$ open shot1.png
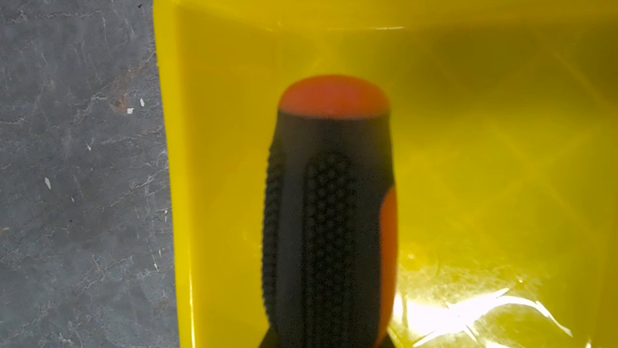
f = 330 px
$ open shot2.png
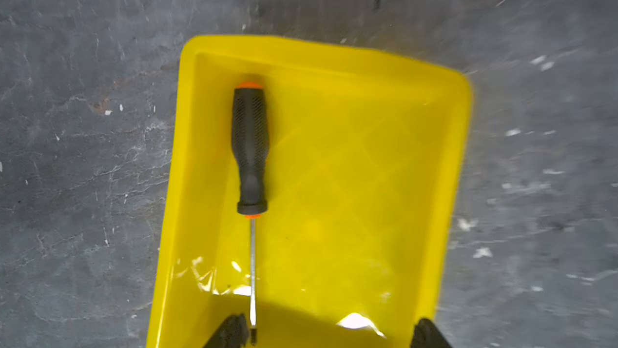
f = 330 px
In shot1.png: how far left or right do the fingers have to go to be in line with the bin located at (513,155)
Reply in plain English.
About 8.2 cm right, I think.
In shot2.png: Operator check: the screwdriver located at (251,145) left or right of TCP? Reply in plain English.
Should be left.
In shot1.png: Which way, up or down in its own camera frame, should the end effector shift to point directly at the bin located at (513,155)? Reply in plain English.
The gripper should go up.
